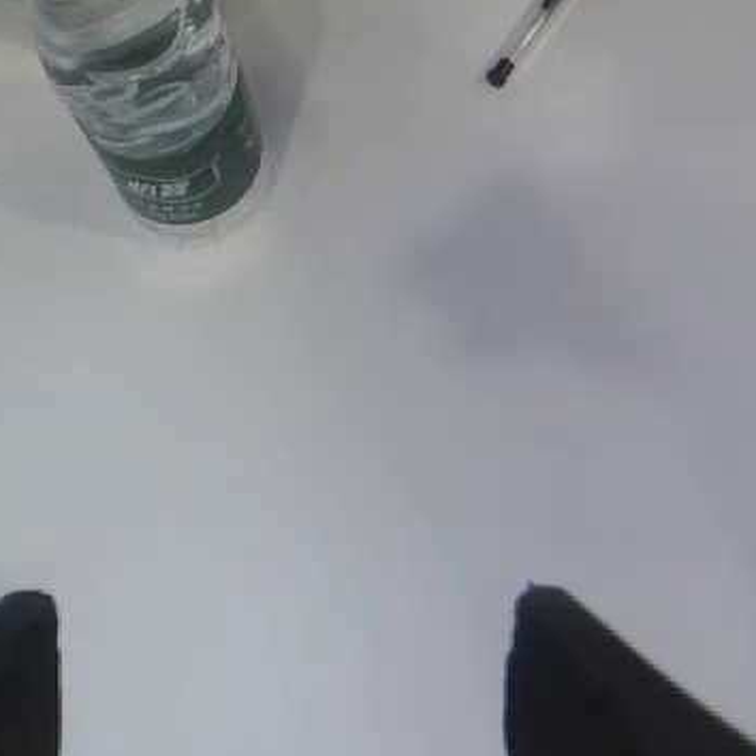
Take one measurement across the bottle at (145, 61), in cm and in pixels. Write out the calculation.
Physical size: about 5.4 cm
Edge pixels: (61, 94), (224, 32)
Apparent size = sqrt((224 - 61)^2 + (94 - 32)^2) = 174 px
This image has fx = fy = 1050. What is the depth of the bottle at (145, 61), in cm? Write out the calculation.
Depth = focal length * physical size / apparent size = 1050 * 5.4 / 174 = 32.6 cm
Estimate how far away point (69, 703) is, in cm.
38.5
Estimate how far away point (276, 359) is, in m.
0.407
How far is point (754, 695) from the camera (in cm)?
35.3
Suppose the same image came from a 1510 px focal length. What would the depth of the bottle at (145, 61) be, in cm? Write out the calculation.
Depth = focal length * physical size / apparent size = 1510 * 5.4 / 174 = 46.9 cm
